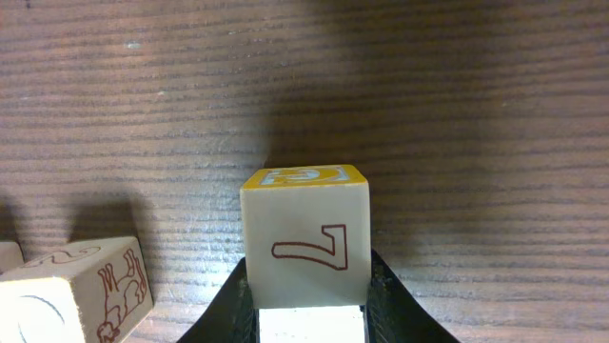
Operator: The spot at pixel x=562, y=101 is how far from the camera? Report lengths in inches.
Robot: 3.5 in
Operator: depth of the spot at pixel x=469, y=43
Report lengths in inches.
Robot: 3.6 in
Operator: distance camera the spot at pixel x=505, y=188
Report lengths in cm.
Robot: 9.6 cm
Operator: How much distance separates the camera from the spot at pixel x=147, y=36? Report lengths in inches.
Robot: 3.9 in
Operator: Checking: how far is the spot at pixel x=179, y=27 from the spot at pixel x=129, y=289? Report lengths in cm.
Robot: 8.8 cm
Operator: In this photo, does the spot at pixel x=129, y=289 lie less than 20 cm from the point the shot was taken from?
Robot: Yep
